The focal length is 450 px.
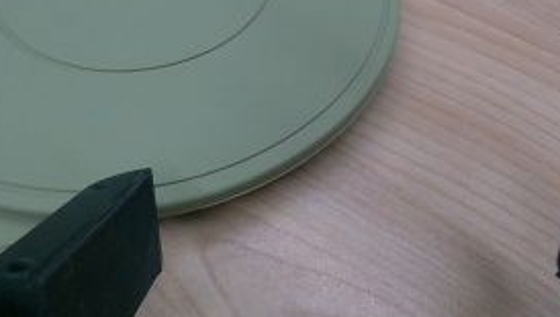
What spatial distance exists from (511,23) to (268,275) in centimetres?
12.2

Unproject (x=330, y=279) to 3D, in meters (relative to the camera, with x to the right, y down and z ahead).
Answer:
(0.013, 0.030, 0.110)

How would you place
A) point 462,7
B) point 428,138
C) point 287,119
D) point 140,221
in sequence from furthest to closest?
point 462,7, point 428,138, point 287,119, point 140,221

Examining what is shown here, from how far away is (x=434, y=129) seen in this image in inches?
5.12

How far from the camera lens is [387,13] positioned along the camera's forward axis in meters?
0.133

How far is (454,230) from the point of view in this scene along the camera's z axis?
0.115 metres

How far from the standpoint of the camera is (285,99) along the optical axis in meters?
0.108

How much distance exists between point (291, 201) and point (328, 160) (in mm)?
16

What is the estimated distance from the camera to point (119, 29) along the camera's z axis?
12.0cm

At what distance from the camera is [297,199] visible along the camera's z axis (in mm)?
120

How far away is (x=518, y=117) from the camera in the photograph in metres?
0.132

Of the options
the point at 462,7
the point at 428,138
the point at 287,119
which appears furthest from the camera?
the point at 462,7

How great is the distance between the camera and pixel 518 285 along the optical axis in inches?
4.27

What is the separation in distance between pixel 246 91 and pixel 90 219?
5.0 centimetres

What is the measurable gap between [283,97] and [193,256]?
1.78 inches

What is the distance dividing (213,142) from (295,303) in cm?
4.3

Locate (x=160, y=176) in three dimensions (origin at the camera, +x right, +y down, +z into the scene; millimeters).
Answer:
(-25, 4, 98)

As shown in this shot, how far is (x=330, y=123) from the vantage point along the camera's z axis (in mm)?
104

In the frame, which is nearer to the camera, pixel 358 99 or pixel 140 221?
pixel 140 221

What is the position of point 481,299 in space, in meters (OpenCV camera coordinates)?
(0.050, 0.035, 0.107)

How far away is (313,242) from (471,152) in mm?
54

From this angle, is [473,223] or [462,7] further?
[462,7]

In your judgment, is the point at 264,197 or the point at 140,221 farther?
the point at 264,197
